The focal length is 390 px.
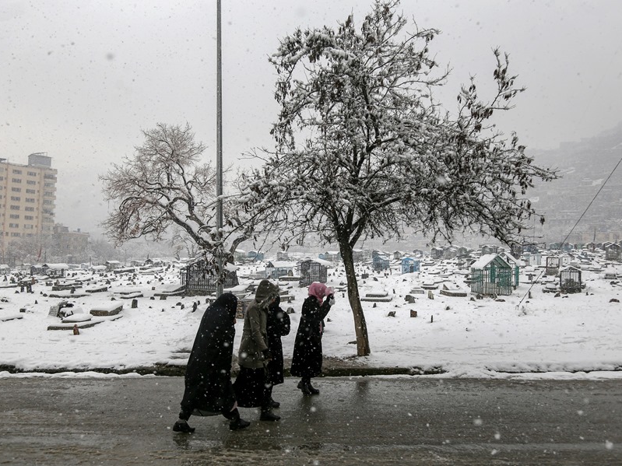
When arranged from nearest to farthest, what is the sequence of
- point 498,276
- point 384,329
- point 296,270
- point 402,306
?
point 384,329 → point 402,306 → point 498,276 → point 296,270

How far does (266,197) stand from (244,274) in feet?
98.0

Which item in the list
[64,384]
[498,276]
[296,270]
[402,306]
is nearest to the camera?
[64,384]

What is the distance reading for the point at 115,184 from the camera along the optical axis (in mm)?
22662

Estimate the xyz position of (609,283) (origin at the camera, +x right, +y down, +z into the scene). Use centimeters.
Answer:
(1997, 339, 2633)

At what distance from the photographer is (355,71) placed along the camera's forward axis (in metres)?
7.39

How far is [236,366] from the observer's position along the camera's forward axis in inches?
303

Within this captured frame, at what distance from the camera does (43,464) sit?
154 inches

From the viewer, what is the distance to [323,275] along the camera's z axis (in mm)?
29588

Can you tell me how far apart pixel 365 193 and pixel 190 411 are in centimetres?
489

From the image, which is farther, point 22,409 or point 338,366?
point 338,366

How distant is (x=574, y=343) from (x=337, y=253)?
43.6 meters

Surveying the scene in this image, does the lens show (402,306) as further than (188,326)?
Yes

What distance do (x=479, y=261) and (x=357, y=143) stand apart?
63.0 ft

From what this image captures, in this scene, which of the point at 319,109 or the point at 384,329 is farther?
the point at 384,329

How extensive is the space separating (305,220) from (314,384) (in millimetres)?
3653

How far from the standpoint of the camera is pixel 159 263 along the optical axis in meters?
58.3

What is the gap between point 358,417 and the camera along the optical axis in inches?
204

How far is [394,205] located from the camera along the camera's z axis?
9582 mm

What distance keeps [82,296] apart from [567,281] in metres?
29.6

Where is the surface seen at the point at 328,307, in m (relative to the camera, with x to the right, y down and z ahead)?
(0.29, 1.22, 6.39)

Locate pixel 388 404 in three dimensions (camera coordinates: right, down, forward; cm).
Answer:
(113, 251, 573)

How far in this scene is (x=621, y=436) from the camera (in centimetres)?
464
